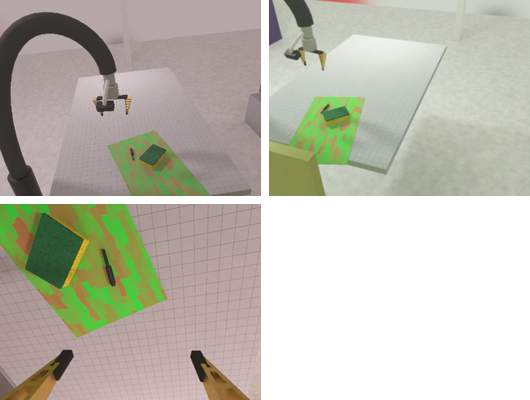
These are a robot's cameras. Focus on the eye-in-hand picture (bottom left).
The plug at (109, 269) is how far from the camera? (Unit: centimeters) Estimated at 24.4 centimeters.
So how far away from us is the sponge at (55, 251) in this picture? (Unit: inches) The sponge at (55, 251) sits about 8.8 inches away.
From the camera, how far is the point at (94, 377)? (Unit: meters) I'd estimate 0.385 meters.
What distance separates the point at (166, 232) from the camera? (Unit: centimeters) About 22.1 centimeters.
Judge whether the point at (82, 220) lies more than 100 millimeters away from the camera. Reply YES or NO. YES
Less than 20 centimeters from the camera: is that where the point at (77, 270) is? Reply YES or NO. NO
